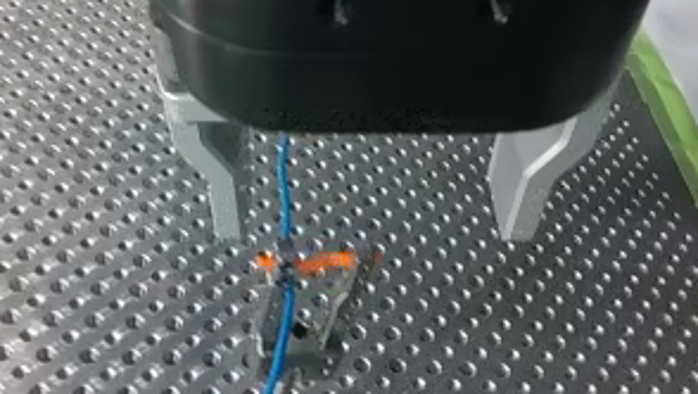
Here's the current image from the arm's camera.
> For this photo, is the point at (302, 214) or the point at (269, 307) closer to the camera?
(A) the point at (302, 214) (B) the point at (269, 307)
(B)
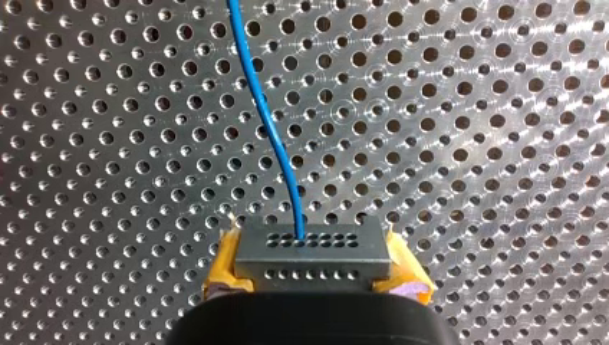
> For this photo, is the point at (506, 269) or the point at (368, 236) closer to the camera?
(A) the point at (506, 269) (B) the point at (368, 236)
(B)
